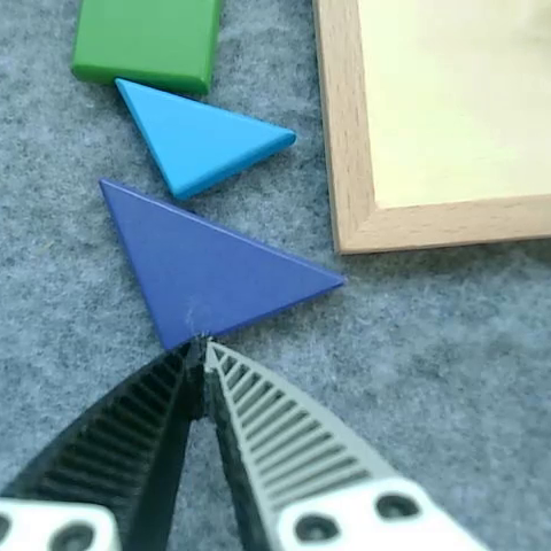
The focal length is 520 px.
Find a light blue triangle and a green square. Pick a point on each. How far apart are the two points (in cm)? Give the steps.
Light blue triangle: at (200, 142), depth ≈ 12.7 cm
Green square: at (147, 39), depth ≈ 12.9 cm
Gap in the image plane ≈ 2.9 cm
Depth gap = 12.9 − 12.7 = 0.2 cm
Straight-line distance = √(gap in the image plane² + depth gap²) = √(2.9² + 0.2²) = 2.9 cm
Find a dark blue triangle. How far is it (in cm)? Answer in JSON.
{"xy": [211, 270], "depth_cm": 12.4}
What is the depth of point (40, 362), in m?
0.13
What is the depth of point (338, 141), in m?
0.12
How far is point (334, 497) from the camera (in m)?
0.07
